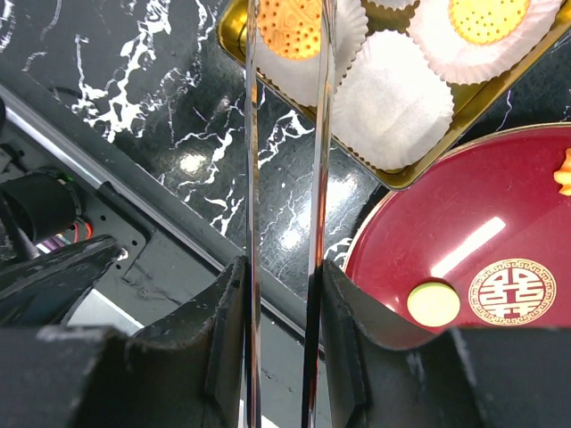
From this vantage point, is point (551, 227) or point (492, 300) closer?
point (551, 227)

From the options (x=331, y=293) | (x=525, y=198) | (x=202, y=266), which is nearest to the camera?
(x=331, y=293)

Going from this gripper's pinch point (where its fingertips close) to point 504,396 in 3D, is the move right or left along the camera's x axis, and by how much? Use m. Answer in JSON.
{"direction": "right", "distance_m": 0.020}

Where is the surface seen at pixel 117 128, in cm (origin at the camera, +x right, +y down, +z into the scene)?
(-16.1, -8.3, 32.5)

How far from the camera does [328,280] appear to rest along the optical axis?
0.113m

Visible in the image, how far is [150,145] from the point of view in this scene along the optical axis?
325 mm

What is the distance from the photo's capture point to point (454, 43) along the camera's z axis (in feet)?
0.801

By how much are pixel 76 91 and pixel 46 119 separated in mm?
50

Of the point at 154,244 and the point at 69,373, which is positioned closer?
the point at 69,373

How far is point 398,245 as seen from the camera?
31.2cm

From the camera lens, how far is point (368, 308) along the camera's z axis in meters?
0.089

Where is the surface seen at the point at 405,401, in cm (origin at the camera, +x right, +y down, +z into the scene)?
(1.5, 2.3, 4.4)

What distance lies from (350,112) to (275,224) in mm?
123

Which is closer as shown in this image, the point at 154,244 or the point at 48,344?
the point at 48,344

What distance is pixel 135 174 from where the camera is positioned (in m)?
0.348

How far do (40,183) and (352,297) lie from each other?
0.337 m

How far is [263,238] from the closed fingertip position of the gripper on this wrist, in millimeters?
191

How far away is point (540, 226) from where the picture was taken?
0.284m

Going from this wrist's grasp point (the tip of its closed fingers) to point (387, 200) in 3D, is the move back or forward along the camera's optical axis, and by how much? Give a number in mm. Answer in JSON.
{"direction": "forward", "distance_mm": 132}

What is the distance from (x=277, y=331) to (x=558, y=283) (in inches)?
10.46

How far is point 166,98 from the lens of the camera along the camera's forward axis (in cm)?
30.6

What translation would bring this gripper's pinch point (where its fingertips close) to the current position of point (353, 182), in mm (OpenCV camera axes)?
(58, -50, 154)

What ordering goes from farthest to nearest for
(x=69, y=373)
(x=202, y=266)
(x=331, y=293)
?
(x=202, y=266) → (x=331, y=293) → (x=69, y=373)

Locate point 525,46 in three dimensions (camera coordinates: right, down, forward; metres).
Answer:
(0.155, -0.113, 0.227)

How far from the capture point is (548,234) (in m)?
0.285

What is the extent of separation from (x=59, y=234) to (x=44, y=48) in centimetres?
17.2

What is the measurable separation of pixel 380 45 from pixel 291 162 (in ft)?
0.378
